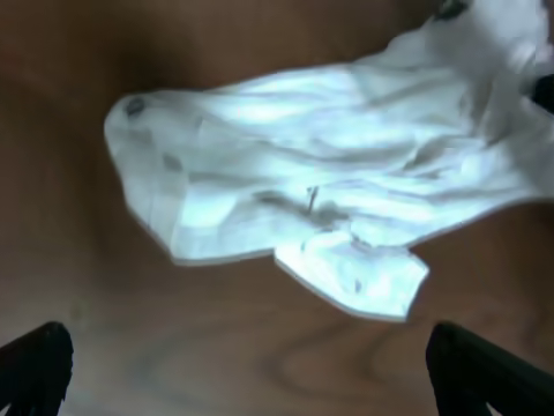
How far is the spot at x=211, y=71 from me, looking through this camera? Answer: 0.344 m
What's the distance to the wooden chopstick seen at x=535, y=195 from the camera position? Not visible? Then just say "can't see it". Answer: can't see it
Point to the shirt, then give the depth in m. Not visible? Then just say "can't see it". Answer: x=334, y=173, 0.363 m
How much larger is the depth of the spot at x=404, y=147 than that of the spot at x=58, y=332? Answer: 0.341 m
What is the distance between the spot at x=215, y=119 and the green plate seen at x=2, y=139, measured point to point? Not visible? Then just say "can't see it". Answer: can't see it
